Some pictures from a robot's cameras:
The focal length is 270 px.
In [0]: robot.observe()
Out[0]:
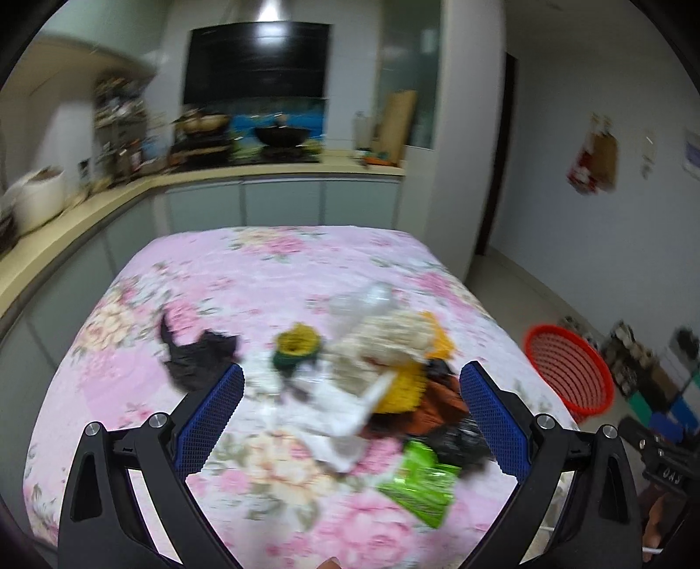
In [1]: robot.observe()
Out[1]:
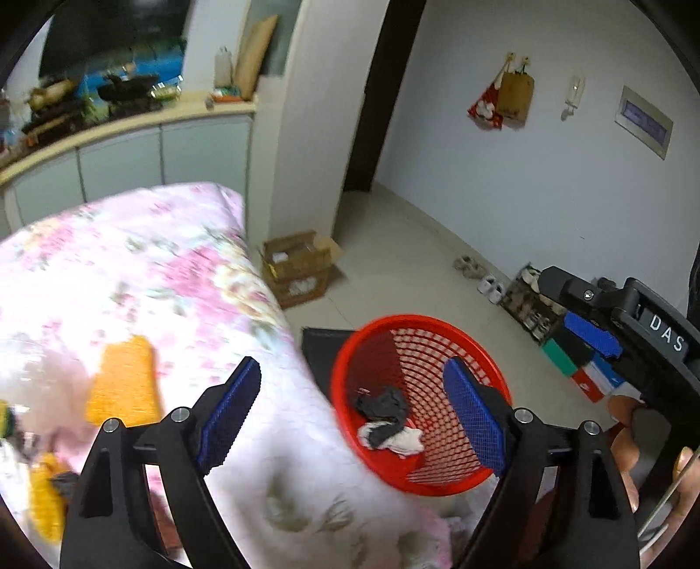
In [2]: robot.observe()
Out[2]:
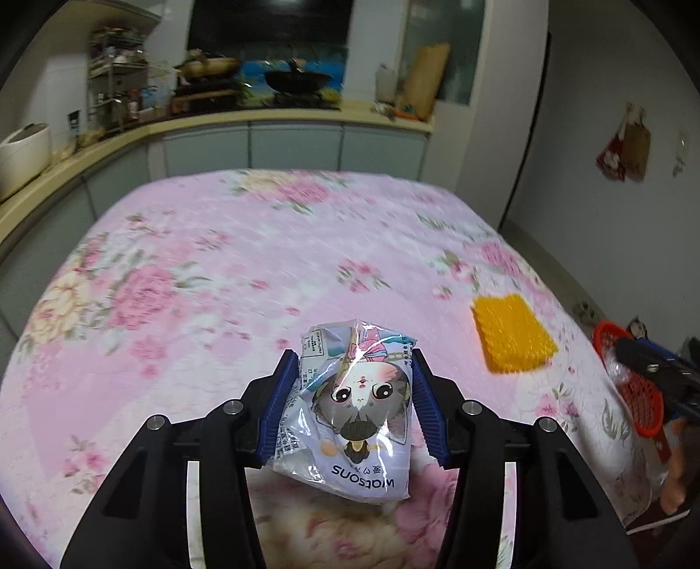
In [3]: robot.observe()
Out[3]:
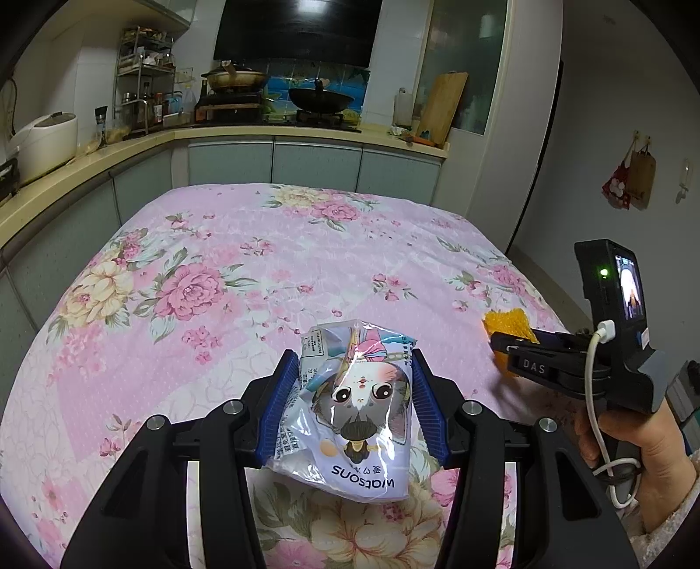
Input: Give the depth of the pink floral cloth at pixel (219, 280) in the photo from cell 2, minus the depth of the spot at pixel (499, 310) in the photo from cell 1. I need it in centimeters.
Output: -125.3 cm
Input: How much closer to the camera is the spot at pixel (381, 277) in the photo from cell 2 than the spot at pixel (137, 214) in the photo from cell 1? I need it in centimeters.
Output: 5.3 cm
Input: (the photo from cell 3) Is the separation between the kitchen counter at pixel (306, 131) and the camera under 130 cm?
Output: yep
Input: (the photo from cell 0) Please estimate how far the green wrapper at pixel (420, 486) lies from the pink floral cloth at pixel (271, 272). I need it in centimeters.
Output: ~36.0 cm
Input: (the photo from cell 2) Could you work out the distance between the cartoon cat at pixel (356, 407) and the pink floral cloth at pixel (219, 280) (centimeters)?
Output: ~18.7 cm
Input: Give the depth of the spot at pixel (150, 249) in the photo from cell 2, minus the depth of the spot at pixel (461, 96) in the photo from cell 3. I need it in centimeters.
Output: -64.2 cm
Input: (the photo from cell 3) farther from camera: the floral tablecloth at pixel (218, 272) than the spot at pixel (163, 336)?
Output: yep
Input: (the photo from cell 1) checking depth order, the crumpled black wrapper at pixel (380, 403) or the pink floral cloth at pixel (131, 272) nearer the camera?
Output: the pink floral cloth
